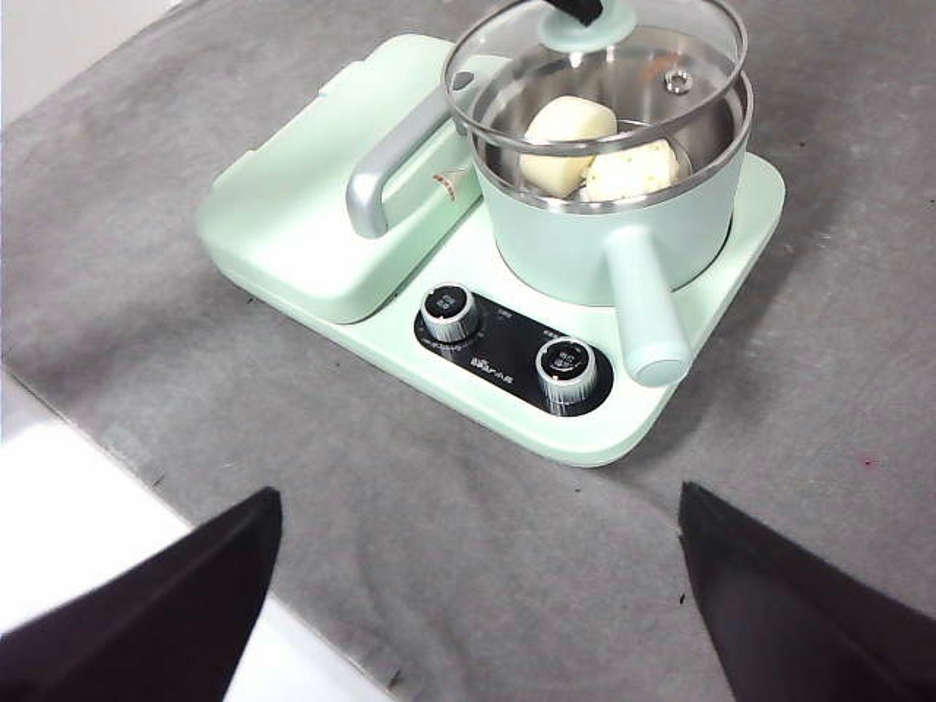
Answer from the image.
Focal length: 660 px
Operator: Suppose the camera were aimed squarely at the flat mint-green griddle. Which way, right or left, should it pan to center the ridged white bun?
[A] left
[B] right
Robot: B
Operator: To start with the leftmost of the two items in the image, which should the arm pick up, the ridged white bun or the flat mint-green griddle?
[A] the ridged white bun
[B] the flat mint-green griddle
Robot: B
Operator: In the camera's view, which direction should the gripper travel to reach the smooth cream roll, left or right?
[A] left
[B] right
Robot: B
